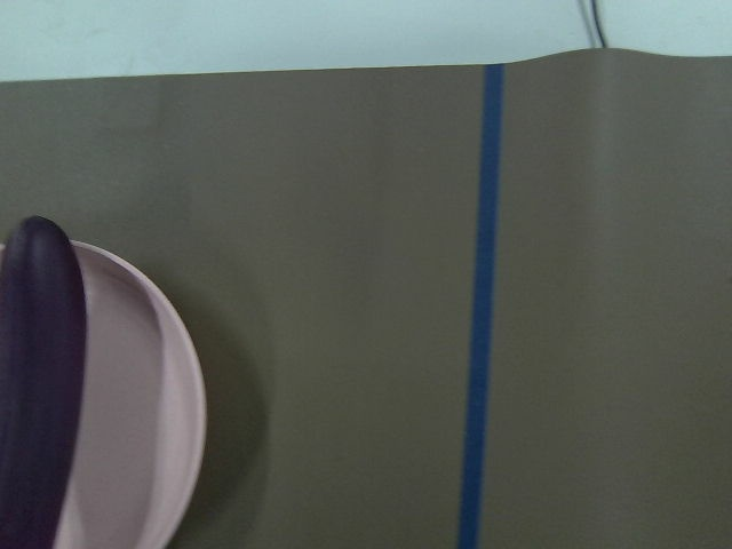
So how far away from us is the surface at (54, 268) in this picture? 24.4 cm
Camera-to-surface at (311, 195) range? 29.0 cm
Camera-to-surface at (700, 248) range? 24.7 cm
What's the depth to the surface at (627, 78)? 26.4 cm
